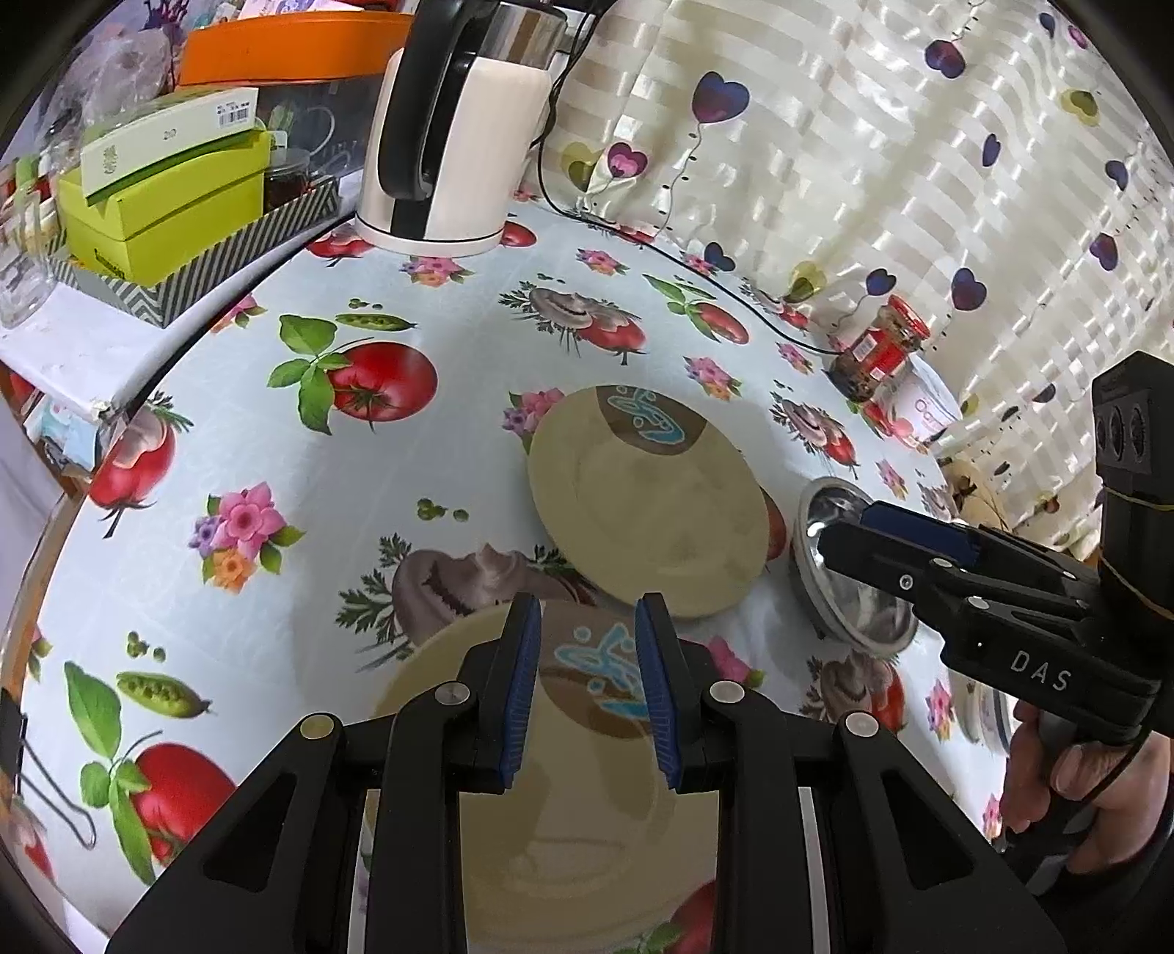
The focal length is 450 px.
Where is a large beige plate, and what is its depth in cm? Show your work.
Pixel: (642, 492)
Edges: (541, 420), (753, 579)
Size in pixels = √((753 - 541)² + (579 - 420)²) = 265 px
Actual size ≈ 14.7 cm
Depth = focal length · actual size / size in pixels = 450 · 14.7 / 265 = 25.0 cm
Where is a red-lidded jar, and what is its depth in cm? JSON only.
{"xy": [899, 332], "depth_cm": 39.0}
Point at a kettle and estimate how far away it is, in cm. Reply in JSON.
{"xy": [425, 210], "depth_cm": 29.1}
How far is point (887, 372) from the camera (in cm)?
43.2
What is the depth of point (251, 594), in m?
0.15
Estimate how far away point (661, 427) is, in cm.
28.2
